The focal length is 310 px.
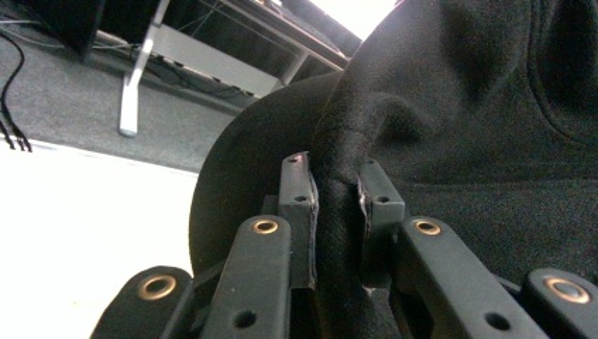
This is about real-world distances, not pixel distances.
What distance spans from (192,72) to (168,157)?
0.885 meters

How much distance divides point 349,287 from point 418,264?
1.01 inches

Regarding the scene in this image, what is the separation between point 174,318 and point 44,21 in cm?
189.8

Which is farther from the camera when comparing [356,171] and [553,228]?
[553,228]

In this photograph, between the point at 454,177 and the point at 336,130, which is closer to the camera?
the point at 336,130

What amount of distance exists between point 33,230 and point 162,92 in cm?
158.2

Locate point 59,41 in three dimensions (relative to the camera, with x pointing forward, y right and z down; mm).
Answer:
(1453, -1145, -613)

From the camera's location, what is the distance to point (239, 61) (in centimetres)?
169.2

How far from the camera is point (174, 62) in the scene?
1946 mm

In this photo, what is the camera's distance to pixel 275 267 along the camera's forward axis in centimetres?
6.0

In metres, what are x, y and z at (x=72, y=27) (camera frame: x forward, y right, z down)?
(1.320, -0.985, -0.618)

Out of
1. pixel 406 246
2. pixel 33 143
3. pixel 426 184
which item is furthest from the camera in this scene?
pixel 33 143

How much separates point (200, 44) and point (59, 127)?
2.442 ft

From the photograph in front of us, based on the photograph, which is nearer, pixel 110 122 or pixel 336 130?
pixel 336 130

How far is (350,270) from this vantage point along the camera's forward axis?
0.084 metres

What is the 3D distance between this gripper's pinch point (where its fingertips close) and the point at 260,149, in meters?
0.047

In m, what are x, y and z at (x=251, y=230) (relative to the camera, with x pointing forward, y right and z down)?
(0.072, -0.011, 0.014)

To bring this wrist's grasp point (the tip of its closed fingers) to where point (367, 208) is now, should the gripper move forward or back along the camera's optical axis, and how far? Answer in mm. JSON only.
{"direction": "back", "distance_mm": 34}

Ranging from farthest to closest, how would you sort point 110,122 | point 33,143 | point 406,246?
point 110,122 > point 33,143 > point 406,246

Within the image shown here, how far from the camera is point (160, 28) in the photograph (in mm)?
1419

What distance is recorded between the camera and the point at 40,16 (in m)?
1.388

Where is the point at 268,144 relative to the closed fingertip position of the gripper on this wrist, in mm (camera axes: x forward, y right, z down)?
(33, -24, -19)

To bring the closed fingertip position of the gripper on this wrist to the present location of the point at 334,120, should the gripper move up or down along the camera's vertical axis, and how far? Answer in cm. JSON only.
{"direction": "up", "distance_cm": 2.3}

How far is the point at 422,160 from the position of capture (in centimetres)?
13.8

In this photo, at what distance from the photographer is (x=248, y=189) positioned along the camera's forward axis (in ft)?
0.455

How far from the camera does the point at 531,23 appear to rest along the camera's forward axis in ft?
0.423
